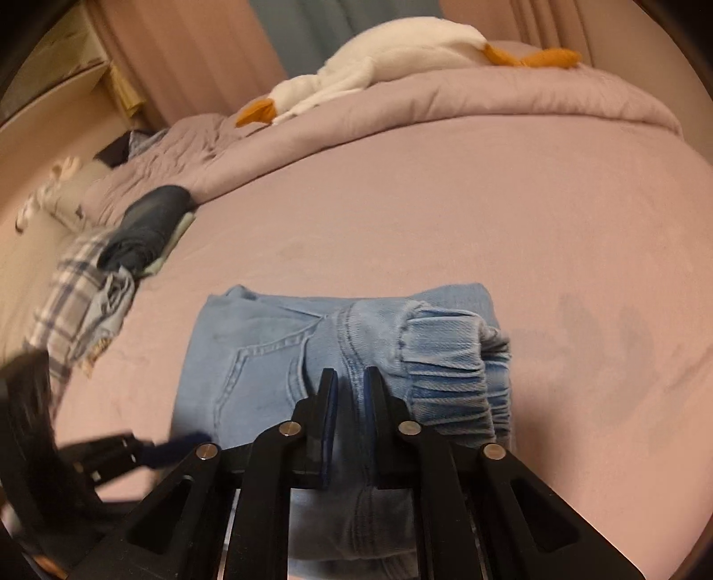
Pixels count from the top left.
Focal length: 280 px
Where in the image can you see the dark folded garment? x=147, y=228
In terms of depth, which comes first from the camera: the rolled pink duvet @ x=445, y=102 or pixel x=255, y=431? Answer in a sentence. Pixel x=255, y=431 is in front.
Farther one, pixel x=168, y=144 or pixel x=536, y=125? Answer in a sentence. That would be pixel x=168, y=144.
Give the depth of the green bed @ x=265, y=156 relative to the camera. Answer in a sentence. I'd need a view that shows the green bed, and this one doesn't.
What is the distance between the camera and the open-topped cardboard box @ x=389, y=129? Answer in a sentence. I can't tell, because I don't see any open-topped cardboard box.
